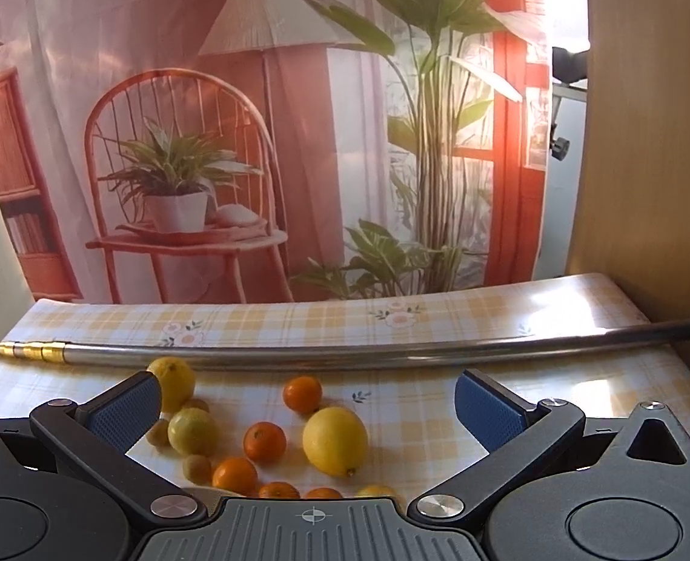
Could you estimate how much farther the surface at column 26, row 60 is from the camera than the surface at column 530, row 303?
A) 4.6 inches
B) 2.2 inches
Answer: A)
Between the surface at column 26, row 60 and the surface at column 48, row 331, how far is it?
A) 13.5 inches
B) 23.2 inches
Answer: B)
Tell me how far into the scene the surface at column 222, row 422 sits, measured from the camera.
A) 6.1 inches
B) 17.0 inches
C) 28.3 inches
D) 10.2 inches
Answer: B)
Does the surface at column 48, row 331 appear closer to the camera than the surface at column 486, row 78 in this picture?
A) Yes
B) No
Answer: A)
